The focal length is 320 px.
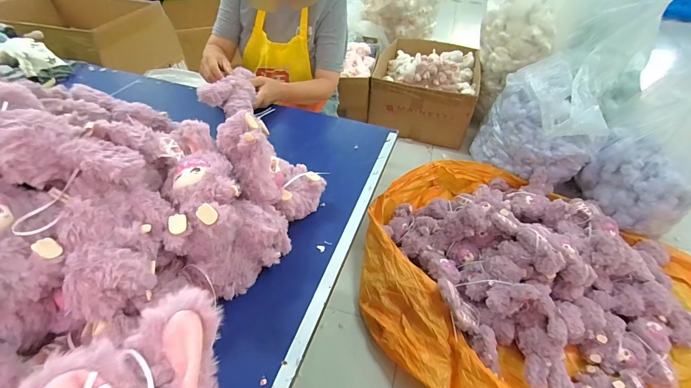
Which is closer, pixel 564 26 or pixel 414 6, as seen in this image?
pixel 564 26

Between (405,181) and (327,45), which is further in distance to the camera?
(405,181)

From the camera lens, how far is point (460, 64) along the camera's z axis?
1579 millimetres

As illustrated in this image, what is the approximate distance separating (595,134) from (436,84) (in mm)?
649

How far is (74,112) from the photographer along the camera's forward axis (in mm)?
542

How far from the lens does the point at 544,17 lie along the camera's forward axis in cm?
124.6

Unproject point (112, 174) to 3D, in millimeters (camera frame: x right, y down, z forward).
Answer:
(-265, -22, 361)

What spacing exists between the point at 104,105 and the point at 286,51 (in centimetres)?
49.1

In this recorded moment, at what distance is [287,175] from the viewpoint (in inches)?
22.13

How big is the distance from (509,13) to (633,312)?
3.839ft

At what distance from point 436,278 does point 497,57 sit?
40.53 inches

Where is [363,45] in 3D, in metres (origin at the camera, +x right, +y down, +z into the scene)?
(0.090, -0.736, 1.576)

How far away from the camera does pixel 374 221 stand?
3.537 ft

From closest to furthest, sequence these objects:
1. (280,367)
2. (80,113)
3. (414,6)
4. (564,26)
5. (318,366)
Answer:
(280,367) → (80,113) → (318,366) → (564,26) → (414,6)

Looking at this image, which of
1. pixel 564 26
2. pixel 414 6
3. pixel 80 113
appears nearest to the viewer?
pixel 80 113

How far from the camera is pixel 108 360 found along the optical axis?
0.207m

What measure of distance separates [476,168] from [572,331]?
64.0cm

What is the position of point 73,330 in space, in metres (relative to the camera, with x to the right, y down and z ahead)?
(-0.335, 0.169, 0.391)

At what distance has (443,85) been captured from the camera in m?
1.457

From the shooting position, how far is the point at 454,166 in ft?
4.280

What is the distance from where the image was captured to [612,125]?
1187 millimetres

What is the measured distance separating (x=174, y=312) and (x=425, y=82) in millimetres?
1473

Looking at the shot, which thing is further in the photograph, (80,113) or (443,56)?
(443,56)
